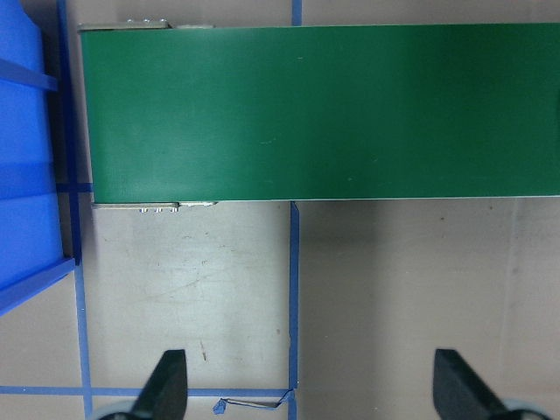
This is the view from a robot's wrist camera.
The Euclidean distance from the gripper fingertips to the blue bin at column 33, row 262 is 33.9 cm.
